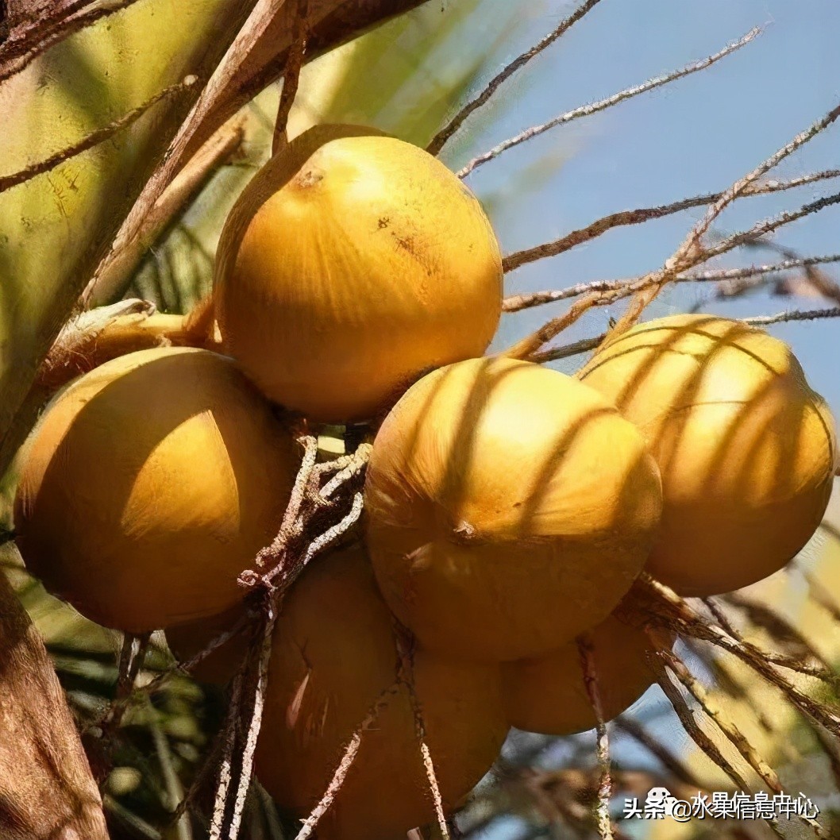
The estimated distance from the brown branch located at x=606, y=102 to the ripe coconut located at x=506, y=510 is 14.0 inches.
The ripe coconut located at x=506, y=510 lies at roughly 41.6 inches from the camera.
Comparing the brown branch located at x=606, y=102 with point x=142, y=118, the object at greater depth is the brown branch located at x=606, y=102.
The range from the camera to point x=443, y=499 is 41.9 inches.
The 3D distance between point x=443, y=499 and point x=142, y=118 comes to 11.1 inches.
